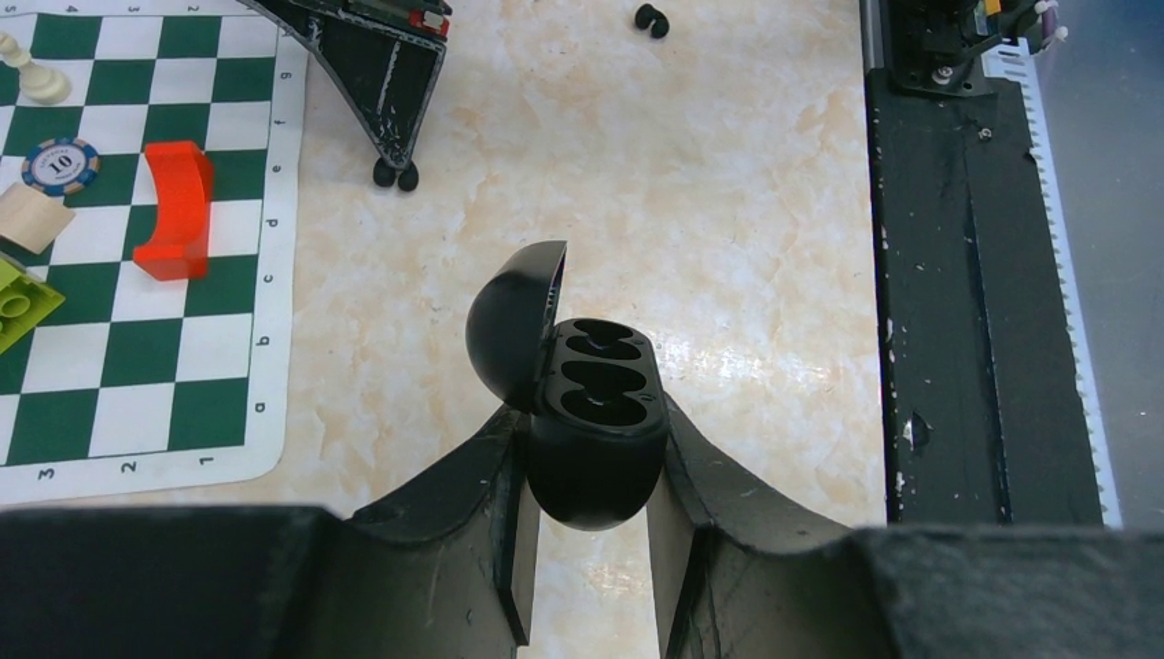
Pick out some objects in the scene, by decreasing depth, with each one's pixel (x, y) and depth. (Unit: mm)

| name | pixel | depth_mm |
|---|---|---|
| white chess pawn | [47, 85] | 359 |
| blue poker chip | [58, 166] | 347 |
| red arch block | [176, 249] | 314 |
| green white chessboard mat | [136, 382] | 310 |
| lime green toy brick | [25, 299] | 306 |

